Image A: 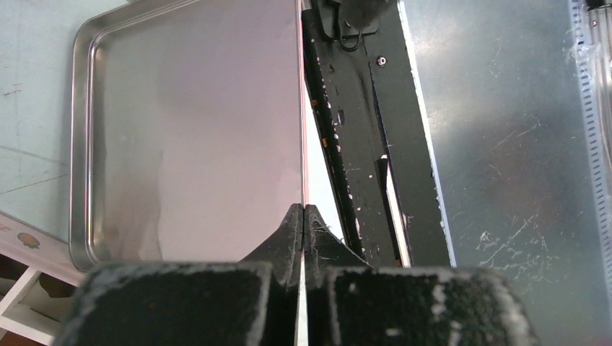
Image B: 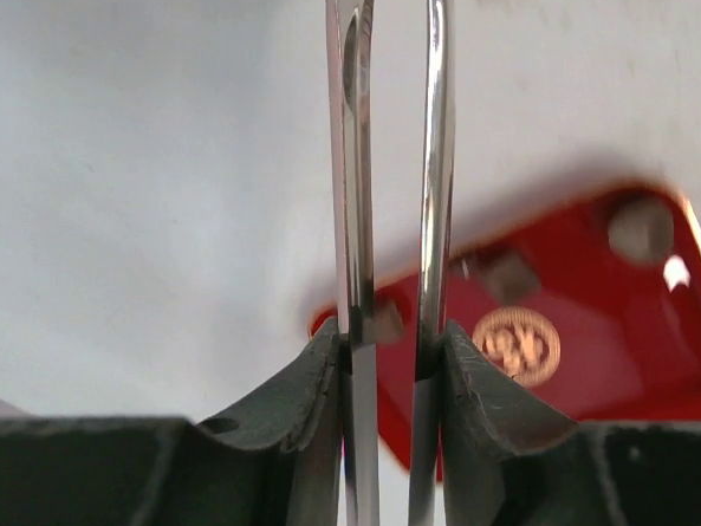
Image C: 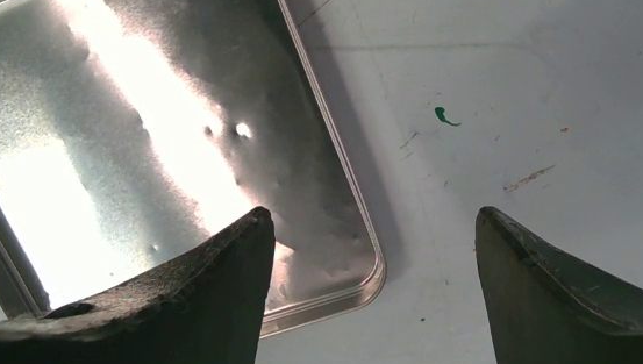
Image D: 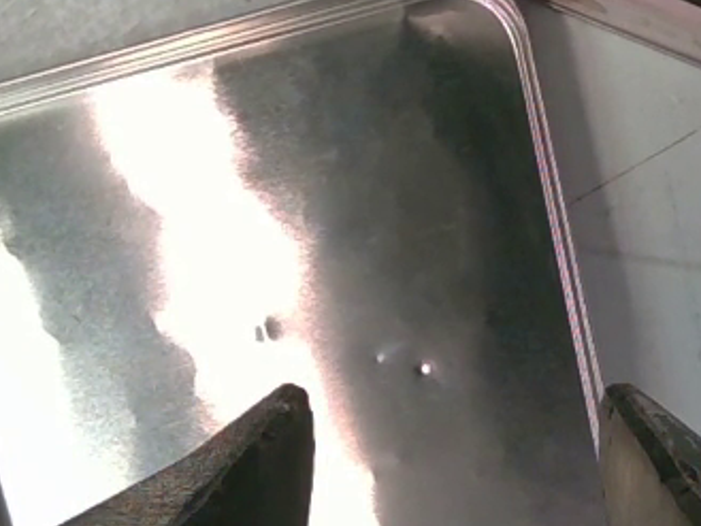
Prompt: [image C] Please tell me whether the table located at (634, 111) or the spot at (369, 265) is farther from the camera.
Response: The spot at (369, 265)

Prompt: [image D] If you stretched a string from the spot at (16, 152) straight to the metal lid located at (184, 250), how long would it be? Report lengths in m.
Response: 0.054m

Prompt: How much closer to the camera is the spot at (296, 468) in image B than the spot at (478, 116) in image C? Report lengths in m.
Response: 0.141m

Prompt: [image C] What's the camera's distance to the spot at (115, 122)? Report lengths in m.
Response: 0.236m

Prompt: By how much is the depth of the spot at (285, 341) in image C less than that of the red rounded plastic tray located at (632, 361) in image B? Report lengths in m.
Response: 0.039m

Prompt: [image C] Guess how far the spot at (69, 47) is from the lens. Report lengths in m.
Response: 0.229m

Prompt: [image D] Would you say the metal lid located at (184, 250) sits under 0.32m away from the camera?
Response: Yes

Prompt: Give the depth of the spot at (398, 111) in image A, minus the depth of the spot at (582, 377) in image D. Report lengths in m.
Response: 0.141m

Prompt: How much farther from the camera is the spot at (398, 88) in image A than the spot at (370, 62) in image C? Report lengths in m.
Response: 0.147m

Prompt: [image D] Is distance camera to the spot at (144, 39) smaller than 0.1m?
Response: No

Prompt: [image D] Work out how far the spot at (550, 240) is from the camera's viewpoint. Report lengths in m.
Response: 0.216m

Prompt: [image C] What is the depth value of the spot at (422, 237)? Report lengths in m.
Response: 0.228m

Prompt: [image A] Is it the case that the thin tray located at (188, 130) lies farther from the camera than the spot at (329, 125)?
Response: No

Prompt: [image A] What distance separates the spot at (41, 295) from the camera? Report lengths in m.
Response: 0.214m

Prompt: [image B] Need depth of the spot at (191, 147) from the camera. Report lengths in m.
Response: 0.338m

